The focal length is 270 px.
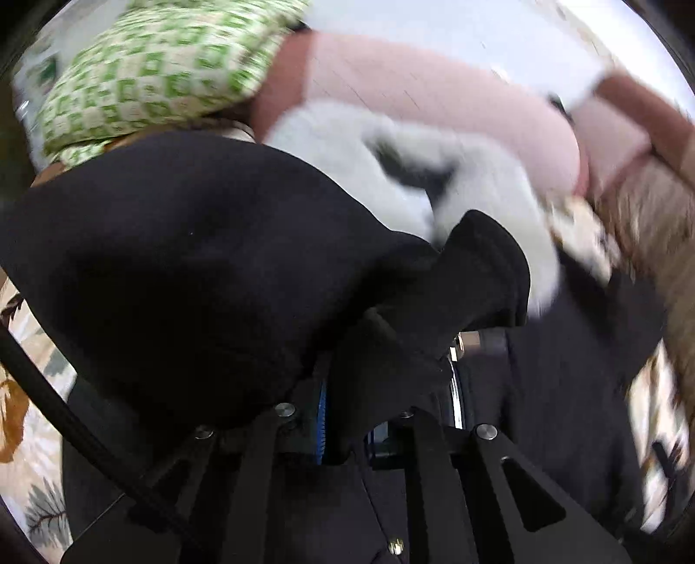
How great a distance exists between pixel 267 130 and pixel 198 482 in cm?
45.2

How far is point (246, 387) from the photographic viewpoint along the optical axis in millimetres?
105

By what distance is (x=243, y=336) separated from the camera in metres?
0.11

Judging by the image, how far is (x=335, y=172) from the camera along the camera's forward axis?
0.21m

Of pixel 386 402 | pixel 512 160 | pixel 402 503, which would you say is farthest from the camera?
pixel 512 160

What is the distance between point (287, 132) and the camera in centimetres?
23.1

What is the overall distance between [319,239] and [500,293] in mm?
87

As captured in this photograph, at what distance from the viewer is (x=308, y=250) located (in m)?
0.12

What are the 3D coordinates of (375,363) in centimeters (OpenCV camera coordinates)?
(1.0, 2.6, 9.2)

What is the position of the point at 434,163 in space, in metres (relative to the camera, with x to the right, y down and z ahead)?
(0.107, -0.153, 0.286)

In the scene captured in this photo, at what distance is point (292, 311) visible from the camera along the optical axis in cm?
11.7

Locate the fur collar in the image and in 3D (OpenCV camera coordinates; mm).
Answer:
(369, 174), at (21, -102, 221)

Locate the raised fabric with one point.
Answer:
(174, 260)

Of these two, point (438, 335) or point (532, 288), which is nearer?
point (438, 335)

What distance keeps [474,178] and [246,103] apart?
36.4cm

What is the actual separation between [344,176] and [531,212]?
0.667 ft

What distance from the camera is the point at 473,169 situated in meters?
0.26

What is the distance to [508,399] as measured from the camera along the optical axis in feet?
0.56

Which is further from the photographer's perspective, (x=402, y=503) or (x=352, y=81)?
(x=352, y=81)
